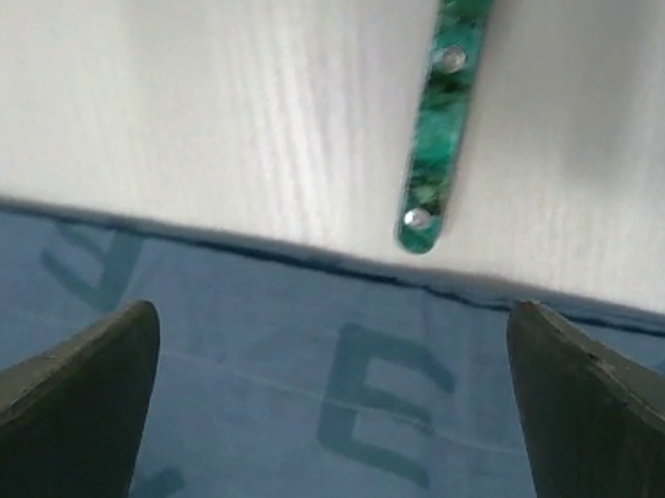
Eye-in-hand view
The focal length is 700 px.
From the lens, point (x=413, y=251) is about 201 millimeters away.
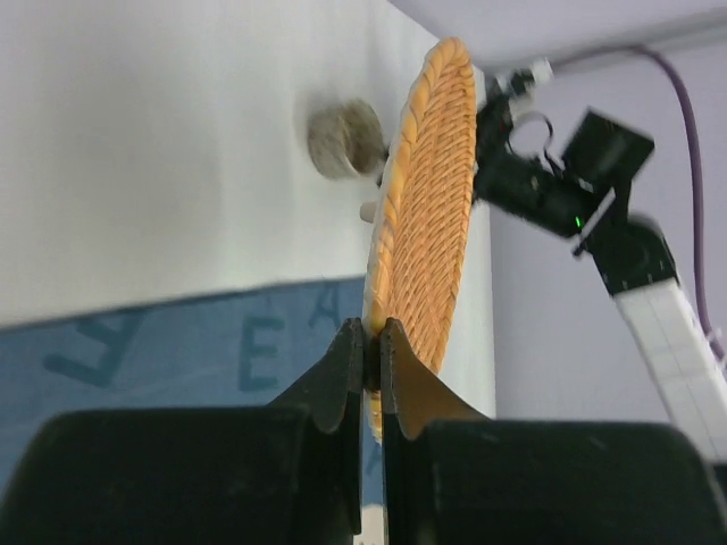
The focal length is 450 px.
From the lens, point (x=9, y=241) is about 218 millimeters away.
